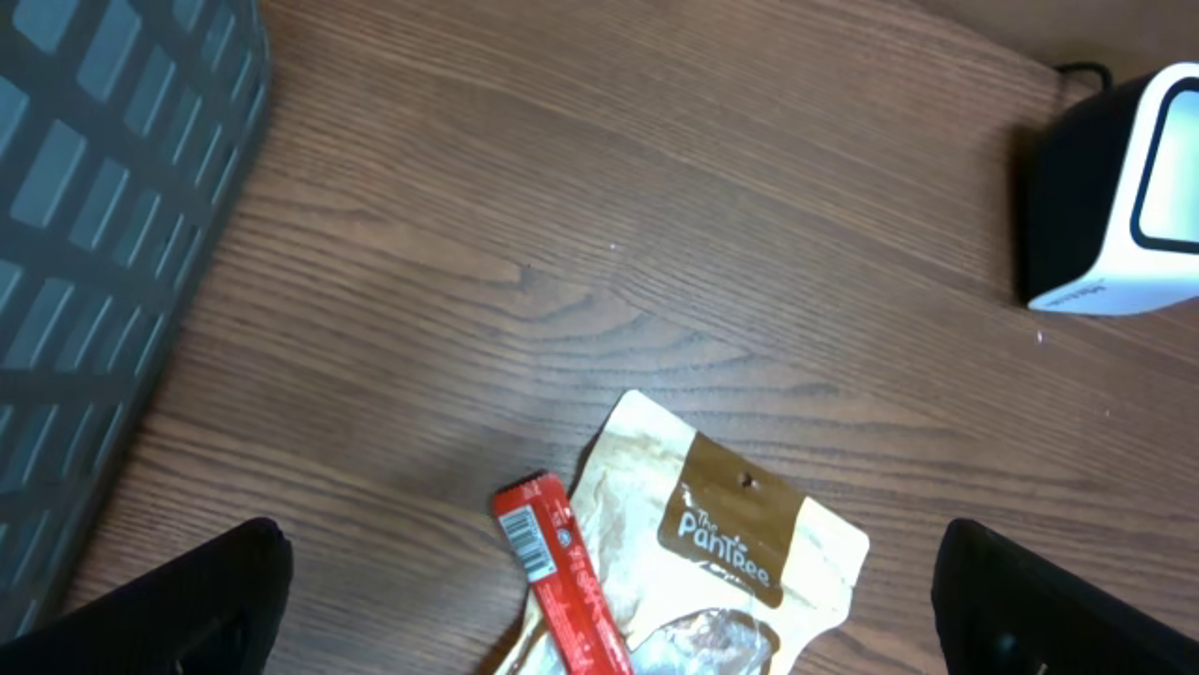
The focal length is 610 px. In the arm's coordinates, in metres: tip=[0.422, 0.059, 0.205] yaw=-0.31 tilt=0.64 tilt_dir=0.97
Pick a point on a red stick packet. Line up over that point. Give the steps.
Red stick packet: at (531, 507)
Where the gripper would land: (509, 472)
Offset right in the picture: about 0.010 m
Offset up in the picture: about -0.015 m
Picture right, in the arm's axes = (cos(yaw), sin(yaw)) = (cos(-0.31), sin(-0.31)) = (0.952, -0.305)
Picture up, in the arm's axes = (-sin(yaw), cos(yaw)) = (0.305, 0.952)
Move = offset right * picture right + offset up * picture up = 0.010 * (0.952, -0.305) + (-0.015) * (0.305, 0.952) = (0.005, -0.017) m
Goal = tip + move = (0.422, 0.059) + (0.005, -0.017) = (0.427, 0.042) m
Length of the move = sqrt(0.005^2 + (-0.017)^2) = 0.018 m
Lined up to begin with (within 0.02 m)? 0.018 < 0.02, so yes
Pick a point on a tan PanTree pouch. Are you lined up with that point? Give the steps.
Tan PanTree pouch: at (725, 555)
Where the gripper would land: (509, 472)
Offset right in the picture: about 0.100 m
Offset up in the picture: about -0.037 m
Picture right, in the arm's axes = (cos(yaw), sin(yaw)) = (cos(-0.31), sin(-0.31)) = (0.952, -0.305)
Picture up, in the arm's axes = (-sin(yaw), cos(yaw)) = (0.305, 0.952)
Move = offset right * picture right + offset up * picture up = 0.100 * (0.952, -0.305) + (-0.037) * (0.305, 0.952) = (0.084, -0.066) m
Goal = tip + move = (0.422, 0.059) + (0.084, -0.066) = (0.506, -0.007) m
Length of the move = sqrt(0.084^2 + (-0.066)^2) = 0.107 m
Lined up (within 0.02 m)? 0.107 >= 0.02, so no
